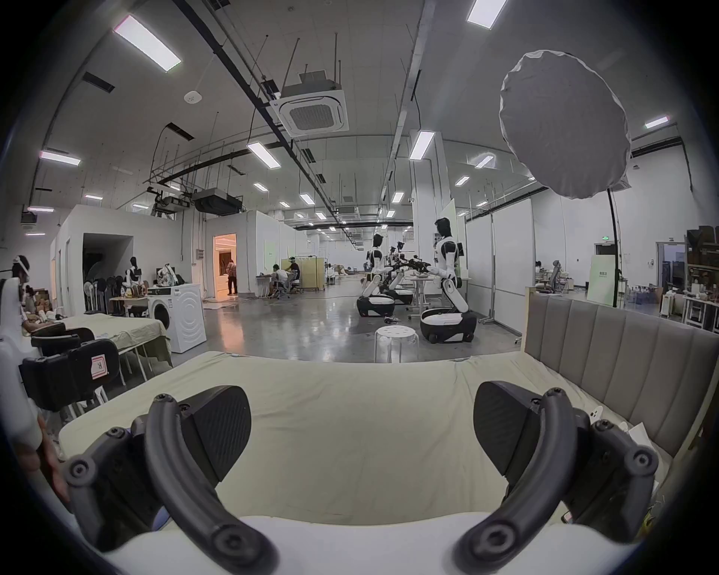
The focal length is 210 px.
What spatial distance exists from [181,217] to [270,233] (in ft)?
11.961

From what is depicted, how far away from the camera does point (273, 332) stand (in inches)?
127.63

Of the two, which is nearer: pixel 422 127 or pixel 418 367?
pixel 418 367

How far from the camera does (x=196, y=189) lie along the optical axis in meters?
5.509

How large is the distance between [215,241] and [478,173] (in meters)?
10.575

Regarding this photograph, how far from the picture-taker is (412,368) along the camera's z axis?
0.995m

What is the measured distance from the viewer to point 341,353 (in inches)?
95.14

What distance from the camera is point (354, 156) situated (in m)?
6.501

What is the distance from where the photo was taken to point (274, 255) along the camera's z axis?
7.876m

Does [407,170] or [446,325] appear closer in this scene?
[446,325]

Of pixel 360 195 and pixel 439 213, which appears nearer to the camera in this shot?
pixel 439 213

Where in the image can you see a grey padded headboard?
(602, 350)

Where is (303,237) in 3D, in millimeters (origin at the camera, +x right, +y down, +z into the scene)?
(-2270, -2035, 8343)

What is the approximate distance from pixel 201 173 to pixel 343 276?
22.565 feet

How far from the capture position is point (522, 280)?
7.493 ft

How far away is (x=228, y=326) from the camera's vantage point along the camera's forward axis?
3.447 metres

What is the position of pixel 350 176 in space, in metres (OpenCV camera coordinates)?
(-0.375, -4.645, 8.158)

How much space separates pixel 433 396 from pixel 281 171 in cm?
858.8
